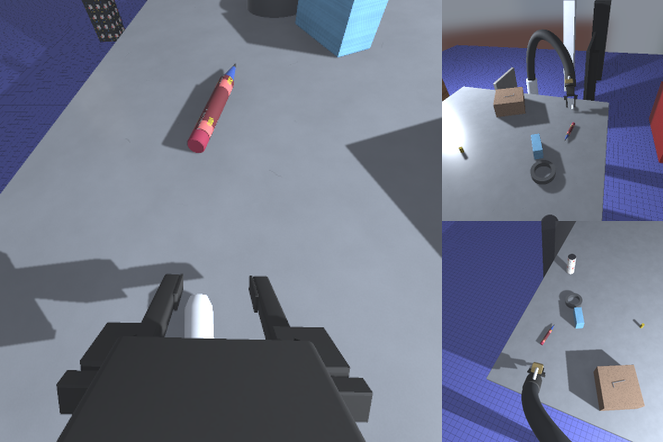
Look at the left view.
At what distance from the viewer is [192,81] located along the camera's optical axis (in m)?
0.307

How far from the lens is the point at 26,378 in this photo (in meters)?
0.151

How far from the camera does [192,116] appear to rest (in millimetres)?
270

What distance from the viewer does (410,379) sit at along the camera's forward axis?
0.446 feet

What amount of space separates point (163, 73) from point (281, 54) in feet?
0.518

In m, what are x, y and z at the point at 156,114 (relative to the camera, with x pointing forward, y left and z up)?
(0.278, 0.076, 0.124)

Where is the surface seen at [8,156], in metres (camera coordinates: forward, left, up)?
(1.731, 1.540, 0.477)

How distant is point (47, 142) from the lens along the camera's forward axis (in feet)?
0.883

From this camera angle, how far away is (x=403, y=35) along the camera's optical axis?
0.318 metres

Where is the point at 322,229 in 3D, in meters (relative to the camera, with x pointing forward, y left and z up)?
(0.186, -0.075, -0.006)

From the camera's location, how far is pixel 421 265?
16.6 cm

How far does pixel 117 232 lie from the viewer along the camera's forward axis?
0.200 meters

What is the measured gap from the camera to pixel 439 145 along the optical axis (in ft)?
0.715
